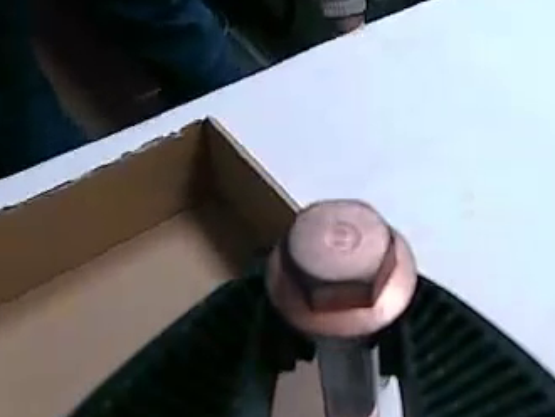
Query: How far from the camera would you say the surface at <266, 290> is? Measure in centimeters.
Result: 12.2
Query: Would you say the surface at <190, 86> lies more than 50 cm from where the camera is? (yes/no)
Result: yes
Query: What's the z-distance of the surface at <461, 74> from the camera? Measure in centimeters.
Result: 47.3
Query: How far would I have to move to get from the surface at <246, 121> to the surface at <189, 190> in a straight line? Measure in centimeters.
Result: 7.8
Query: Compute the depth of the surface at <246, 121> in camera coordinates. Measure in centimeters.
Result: 47.5
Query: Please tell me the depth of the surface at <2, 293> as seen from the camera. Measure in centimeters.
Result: 39.5
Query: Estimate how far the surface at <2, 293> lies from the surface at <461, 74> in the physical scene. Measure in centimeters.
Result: 29.0
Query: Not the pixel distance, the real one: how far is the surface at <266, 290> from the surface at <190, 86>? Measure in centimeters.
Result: 102.4
